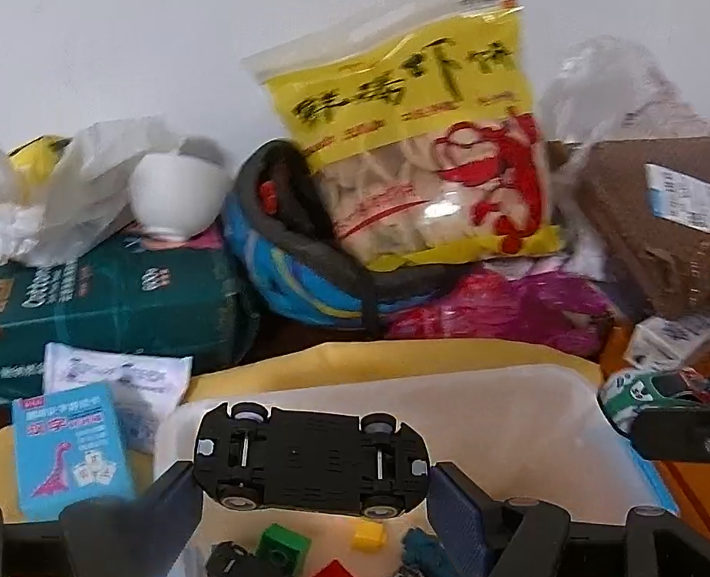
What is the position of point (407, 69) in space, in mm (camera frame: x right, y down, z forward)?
(52, -212, 524)

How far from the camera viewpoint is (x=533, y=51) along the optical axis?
611 millimetres

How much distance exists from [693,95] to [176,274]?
0.751 m

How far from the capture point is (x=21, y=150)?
40.5 centimetres

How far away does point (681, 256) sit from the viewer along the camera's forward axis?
43.2 centimetres

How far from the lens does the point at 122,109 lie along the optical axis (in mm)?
532

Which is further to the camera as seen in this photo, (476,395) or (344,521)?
(344,521)

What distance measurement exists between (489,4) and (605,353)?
35.8 centimetres

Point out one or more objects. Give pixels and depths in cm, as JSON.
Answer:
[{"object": "black car", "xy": [309, 461], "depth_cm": 14.3}, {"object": "green pack", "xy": [100, 322], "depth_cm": 44.4}]

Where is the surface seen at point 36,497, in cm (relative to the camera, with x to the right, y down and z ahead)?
(-21.0, 13.5, 31.7)

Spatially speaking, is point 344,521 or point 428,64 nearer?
point 344,521

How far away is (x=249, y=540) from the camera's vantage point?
36.1cm

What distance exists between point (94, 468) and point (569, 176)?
46.0 cm

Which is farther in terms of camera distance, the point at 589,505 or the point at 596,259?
the point at 596,259

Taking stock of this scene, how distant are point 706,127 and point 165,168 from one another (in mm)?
632

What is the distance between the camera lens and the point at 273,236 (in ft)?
1.591

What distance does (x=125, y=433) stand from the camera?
40.7cm

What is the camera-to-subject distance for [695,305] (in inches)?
16.87
